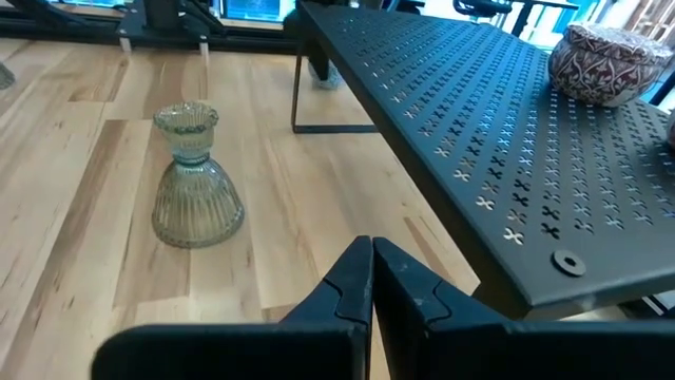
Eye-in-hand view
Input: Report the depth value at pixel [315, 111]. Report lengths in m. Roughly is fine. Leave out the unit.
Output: 0.45
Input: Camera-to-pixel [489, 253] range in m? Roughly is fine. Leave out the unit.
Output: 0.10
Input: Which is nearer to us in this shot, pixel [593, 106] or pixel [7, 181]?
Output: pixel [593, 106]
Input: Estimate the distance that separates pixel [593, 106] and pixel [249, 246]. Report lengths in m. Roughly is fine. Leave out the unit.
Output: 0.26
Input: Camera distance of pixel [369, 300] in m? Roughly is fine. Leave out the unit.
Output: 0.07
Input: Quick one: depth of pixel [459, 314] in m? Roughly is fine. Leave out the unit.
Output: 0.06
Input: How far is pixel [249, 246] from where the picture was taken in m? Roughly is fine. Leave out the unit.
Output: 0.26
